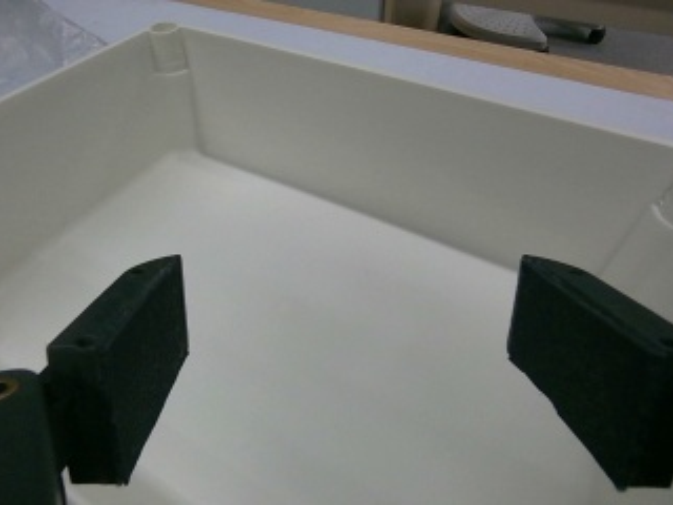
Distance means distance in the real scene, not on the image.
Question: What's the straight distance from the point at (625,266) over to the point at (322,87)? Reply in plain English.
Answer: Roughly 16cm.

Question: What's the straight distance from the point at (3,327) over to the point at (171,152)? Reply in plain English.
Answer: Roughly 14cm.

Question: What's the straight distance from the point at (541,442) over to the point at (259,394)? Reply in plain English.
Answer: Roughly 11cm.

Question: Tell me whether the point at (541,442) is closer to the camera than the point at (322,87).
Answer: Yep

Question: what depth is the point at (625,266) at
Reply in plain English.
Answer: The camera is 21cm from the point at (625,266).

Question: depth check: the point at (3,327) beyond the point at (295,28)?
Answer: Nope

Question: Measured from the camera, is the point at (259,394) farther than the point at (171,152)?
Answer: Nope

